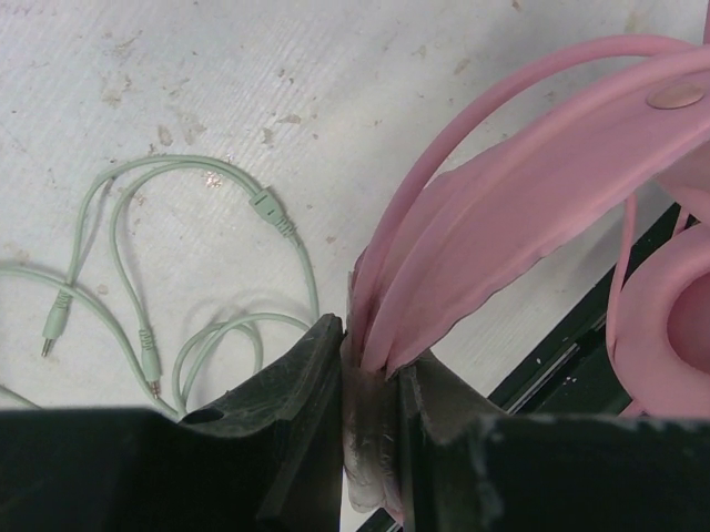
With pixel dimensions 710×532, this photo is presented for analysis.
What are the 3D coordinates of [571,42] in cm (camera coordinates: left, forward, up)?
(-12.0, 25.8, 12.4)

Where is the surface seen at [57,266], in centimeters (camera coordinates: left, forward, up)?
(17.4, 29.0, 0.0)

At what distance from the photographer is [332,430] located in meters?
0.098

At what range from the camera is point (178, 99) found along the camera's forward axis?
265 mm

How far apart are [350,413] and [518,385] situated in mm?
240

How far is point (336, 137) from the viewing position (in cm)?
27.2

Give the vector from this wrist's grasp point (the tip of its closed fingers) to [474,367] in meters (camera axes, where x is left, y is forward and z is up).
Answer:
(-0.075, 0.168, -0.050)

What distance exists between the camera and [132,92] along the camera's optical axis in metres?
0.263

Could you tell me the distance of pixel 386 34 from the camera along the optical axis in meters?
0.257

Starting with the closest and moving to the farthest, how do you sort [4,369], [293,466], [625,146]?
[293,466] < [625,146] < [4,369]

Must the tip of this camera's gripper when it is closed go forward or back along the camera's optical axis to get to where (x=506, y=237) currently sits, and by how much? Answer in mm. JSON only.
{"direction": "back", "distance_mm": 48}

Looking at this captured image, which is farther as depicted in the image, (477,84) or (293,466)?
(477,84)

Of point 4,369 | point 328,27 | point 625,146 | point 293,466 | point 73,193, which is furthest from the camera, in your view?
point 4,369

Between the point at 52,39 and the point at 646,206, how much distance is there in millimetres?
347

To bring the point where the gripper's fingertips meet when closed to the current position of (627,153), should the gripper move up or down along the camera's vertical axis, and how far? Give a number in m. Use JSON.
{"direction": "up", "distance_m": 0.042}

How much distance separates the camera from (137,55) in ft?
0.846

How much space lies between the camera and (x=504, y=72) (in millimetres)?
263

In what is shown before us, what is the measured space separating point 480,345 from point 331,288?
4.18 inches

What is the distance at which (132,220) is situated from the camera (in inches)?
11.16

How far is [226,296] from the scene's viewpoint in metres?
0.298

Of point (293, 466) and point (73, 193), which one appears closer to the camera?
point (293, 466)

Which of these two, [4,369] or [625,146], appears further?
[4,369]

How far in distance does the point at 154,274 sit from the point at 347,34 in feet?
0.577

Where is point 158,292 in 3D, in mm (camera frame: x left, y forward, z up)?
(118, 296, -16)

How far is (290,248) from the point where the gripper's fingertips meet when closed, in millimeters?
150

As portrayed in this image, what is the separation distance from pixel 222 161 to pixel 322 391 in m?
0.213

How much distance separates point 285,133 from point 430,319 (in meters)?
0.195
